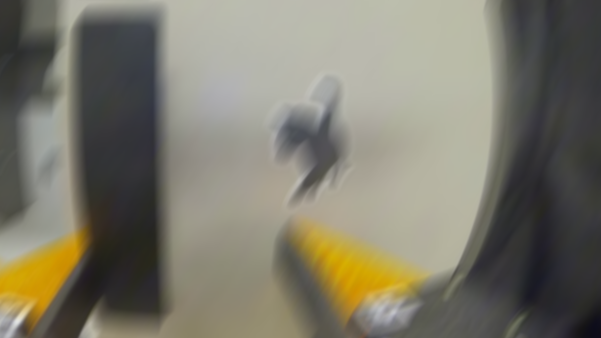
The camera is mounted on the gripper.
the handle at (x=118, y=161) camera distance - 105 millimetres
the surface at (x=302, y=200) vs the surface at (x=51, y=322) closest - the surface at (x=51, y=322)
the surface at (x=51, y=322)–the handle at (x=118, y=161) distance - 70 millimetres
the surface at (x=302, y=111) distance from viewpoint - 150 millimetres
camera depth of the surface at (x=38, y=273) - 88 millimetres
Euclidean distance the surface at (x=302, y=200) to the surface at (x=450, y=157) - 98 millimetres
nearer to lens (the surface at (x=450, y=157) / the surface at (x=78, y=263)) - the surface at (x=78, y=263)
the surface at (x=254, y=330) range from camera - 180 millimetres
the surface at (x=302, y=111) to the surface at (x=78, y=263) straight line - 122 millimetres
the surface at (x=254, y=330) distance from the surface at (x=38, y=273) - 132 millimetres
